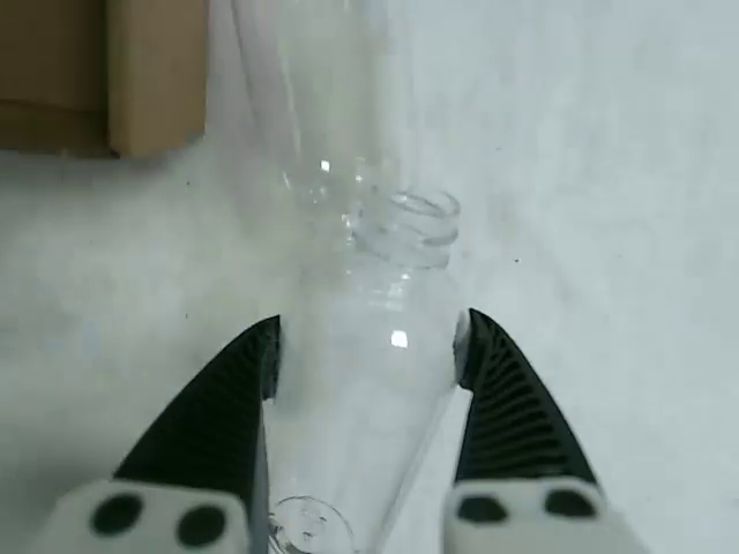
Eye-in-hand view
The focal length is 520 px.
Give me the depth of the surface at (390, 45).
156 millimetres, roughly.
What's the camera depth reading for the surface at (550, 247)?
Close to 175 millimetres.
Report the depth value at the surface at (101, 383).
191 millimetres.
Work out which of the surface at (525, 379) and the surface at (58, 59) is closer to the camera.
The surface at (525, 379) is closer.
